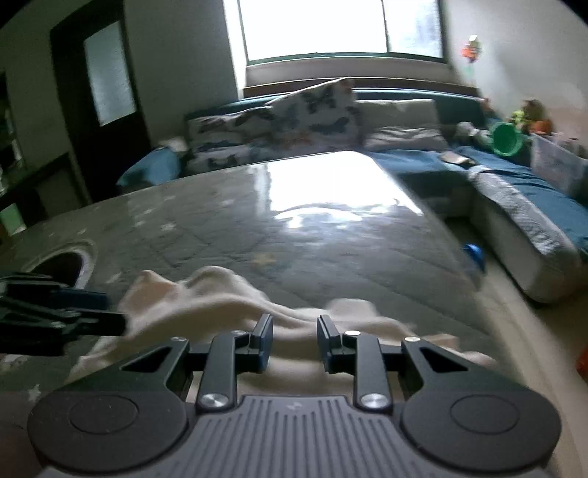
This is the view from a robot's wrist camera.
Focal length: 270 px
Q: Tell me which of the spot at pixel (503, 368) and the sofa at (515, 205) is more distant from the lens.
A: the sofa at (515, 205)
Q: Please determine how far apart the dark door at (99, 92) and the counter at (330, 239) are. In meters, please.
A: ~2.878 m
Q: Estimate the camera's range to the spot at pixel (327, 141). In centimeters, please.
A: ~163.8 cm
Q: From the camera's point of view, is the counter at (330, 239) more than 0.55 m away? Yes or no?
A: no
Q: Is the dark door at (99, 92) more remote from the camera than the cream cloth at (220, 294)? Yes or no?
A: yes
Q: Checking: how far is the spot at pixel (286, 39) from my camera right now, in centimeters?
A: ~200.2 cm
